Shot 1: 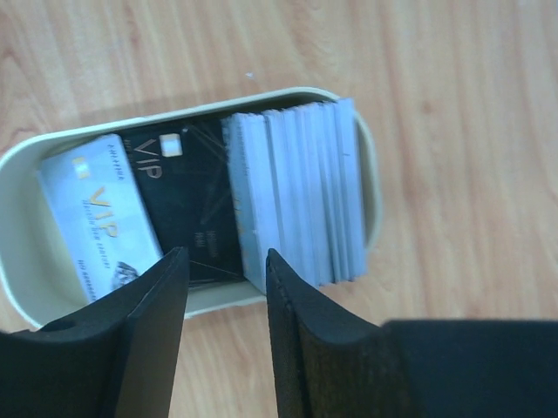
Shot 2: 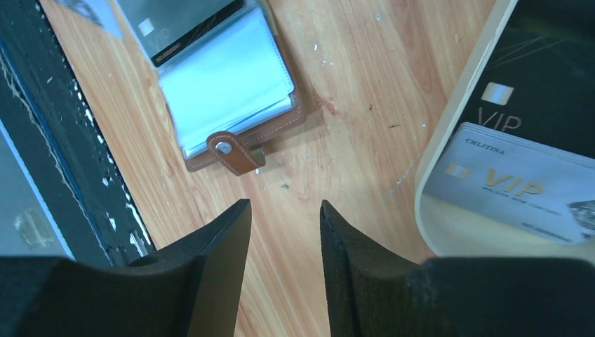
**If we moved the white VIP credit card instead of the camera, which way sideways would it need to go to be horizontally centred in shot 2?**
left

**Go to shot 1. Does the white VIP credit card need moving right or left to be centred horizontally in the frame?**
right

